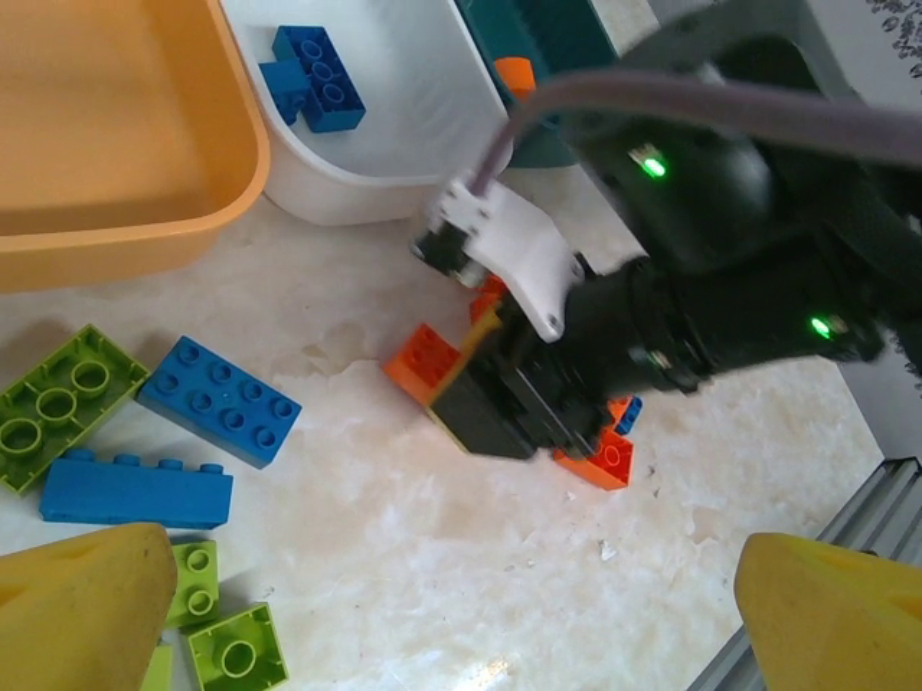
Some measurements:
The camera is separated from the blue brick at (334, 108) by 0.347 meters.
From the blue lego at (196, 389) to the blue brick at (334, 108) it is 0.197 meters.
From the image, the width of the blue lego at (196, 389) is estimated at 0.034 meters.
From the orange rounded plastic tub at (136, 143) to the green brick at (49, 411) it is 0.148 meters.
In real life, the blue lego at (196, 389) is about 0.062 meters long.
